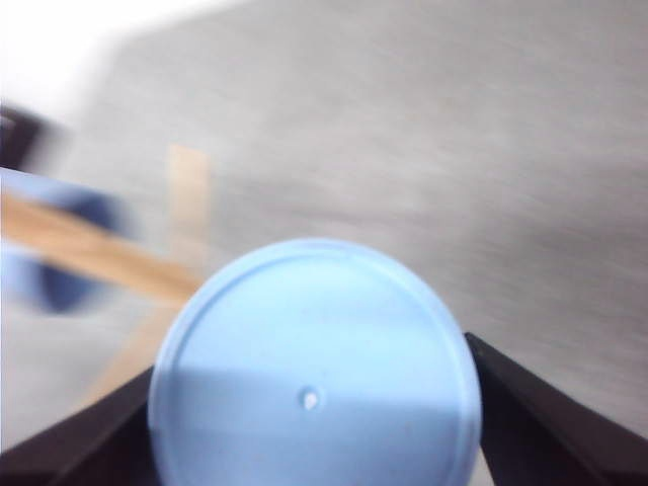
Distance of the spot at pixel column 237, row 280 from camera < 5.5 cm? Answer in JSON.
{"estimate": false}
Compute the depth of the spot at pixel column 585, row 24 in camera coordinates. Answer in centimetres. Roughly is fine. Answer in JSON.
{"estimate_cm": 39}
Camera distance of the spot at pixel column 251, row 132? Answer in centimetres. Roughly is fine. Answer in JSON.
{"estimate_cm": 59}
Tell me how far it is between the spot at pixel column 585, row 24 and the spot at pixel column 611, row 394. Answer in centimetres. Roughly is fine. Answer in JSON.
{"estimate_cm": 30}
I'd like the distance from the camera to the spot at pixel column 466, row 348. Answer in centimetres. Roughly is fine. Answer in JSON.
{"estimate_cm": 8}
depth of the spot at pixel column 611, row 394
Answer in centimetres. Roughly is fine. Answer in JSON.
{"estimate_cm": 27}
For this image, determine the depth of the spot at pixel column 624, row 111. Answer in centimetres. Roughly is fine. Answer in JSON.
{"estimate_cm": 34}
How far is the spot at pixel column 602, row 183 from me, looking through this camera? Answer in centimetres. Roughly is fine. Answer in JSON.
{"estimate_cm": 33}
